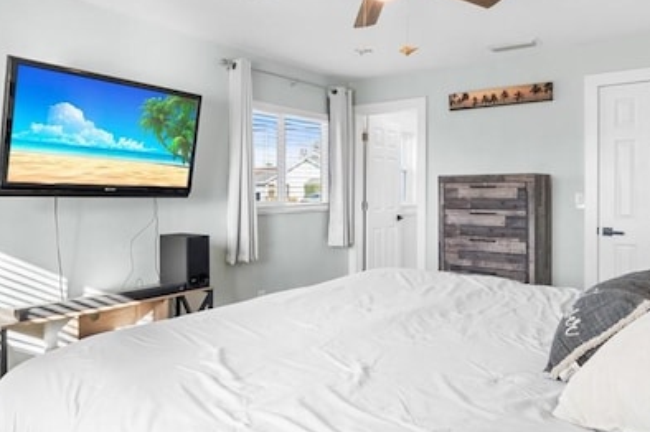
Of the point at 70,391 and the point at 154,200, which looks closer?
the point at 70,391

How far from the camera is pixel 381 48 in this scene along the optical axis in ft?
13.5

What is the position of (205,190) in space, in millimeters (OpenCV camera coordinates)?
(-929, -209, 4052)

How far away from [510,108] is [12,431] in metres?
4.08

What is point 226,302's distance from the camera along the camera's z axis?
421 centimetres

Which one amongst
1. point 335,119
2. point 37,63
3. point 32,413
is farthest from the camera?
point 335,119

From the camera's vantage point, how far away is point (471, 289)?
8.05 feet

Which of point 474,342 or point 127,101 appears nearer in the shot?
point 474,342

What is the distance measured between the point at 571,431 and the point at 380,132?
4.61 meters

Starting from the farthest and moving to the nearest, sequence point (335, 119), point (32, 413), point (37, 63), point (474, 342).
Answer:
point (335, 119), point (37, 63), point (474, 342), point (32, 413)

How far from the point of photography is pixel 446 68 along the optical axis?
4.66m

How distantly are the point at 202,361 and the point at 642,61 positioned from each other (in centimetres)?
381

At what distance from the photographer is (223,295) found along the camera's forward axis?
13.8 feet

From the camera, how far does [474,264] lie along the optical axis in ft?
13.6

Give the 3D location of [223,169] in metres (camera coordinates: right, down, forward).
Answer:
(-0.82, -0.39, 4.18)

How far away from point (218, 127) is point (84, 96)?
4.09 feet

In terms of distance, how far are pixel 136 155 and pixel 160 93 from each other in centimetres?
44

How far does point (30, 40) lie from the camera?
119 inches

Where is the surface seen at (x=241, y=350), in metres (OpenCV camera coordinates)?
(-0.26, 0.42, 1.67)

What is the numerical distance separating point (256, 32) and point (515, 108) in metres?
2.28

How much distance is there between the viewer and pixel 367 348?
166cm

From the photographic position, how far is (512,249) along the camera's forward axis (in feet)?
13.0

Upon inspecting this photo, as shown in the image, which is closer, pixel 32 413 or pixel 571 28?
pixel 32 413
